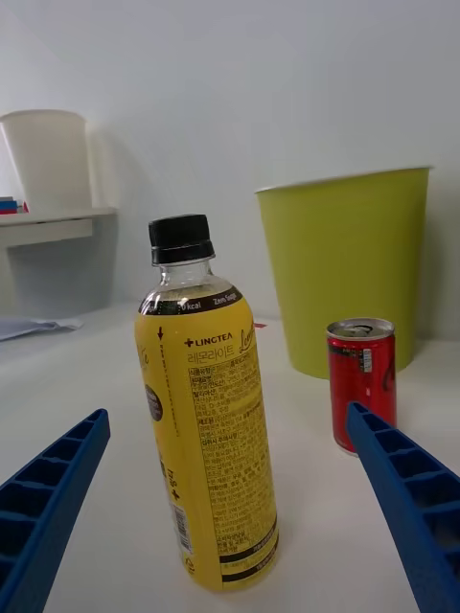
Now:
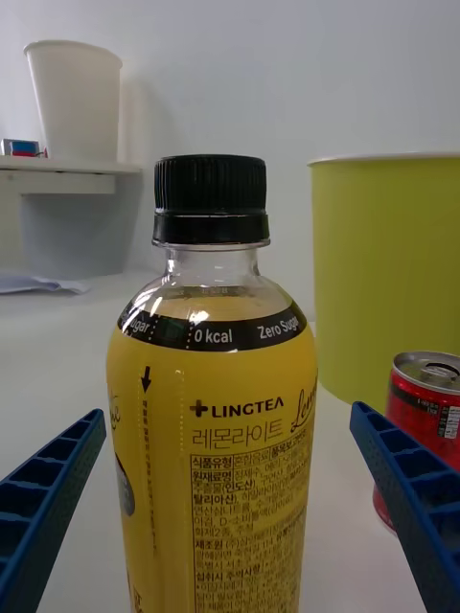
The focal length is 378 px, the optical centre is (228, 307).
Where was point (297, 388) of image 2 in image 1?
[239, 328]
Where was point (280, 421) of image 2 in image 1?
[232, 346]
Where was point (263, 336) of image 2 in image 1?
[216, 303]
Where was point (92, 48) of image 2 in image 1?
[58, 112]
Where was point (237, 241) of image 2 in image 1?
[196, 258]
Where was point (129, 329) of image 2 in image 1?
[147, 311]
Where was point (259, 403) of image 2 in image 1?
[219, 336]
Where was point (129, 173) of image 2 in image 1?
[104, 215]
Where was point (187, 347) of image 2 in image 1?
[178, 313]
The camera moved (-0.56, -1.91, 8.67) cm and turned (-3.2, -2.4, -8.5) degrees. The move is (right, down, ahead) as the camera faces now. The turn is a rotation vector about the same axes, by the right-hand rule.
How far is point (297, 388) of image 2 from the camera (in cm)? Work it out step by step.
Same point in image 1: (239, 328)
Lens distortion: small
With the camera's turn undone = (239, 328) rotated by (3.2, 2.4, 8.5) degrees = (253, 310)
Disparity in y = 310 - 388 = -78 px
Pixels from centre = 310 - 307 = 3 px
Depth = (focal length × move down - pixels from centre × move ahead) / disparity = (378 × (-1.91) - 3 × 8.67) / (-78) = (-721.98 - 26.01) / (-78) = -747.99 / (-78) = 9.6 cm
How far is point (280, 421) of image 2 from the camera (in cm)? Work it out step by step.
Same point in image 1: (232, 346)
Lens distortion: small
With the camera's turn undone = (232, 346) rotated by (3.2, 2.4, 8.5) degrees = (244, 326)
Disparity in y = 326 - 421 = -95 px
Pixels from centre = 326 - 307 = 19 px
Depth = (focal length × move down - pixels from centre × move ahead) / disparity = (378 × (-1.91) - 19 × 8.67) / (-95) = (-721.98 - 164.73) / (-95) = -886.71 / (-95) = 9.3 cm
